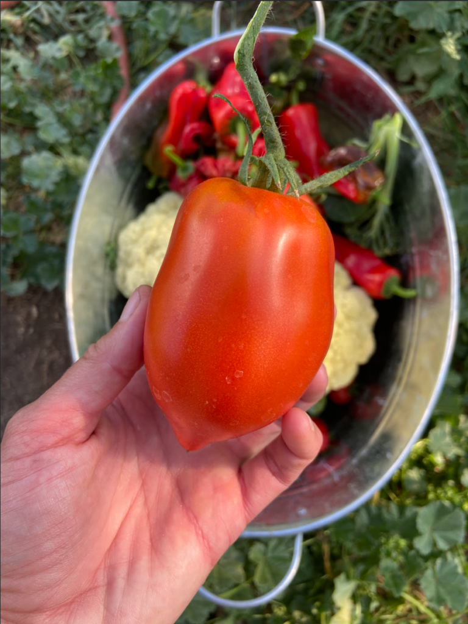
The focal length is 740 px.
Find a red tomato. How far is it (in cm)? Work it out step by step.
Position in the image: (237, 311)
Edge pixels: (204, 445), (267, 191)
Span in the image = √((267 − 204)² + (445 − 191)²) = 262 px
Physical span ≈ 9.8 cm
Depth = focal length × physical span ÷ span in the image = 740 × 9.8 ÷ 262 = 27.7 cm
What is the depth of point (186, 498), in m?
0.346
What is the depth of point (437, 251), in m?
0.380
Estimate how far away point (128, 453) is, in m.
0.345
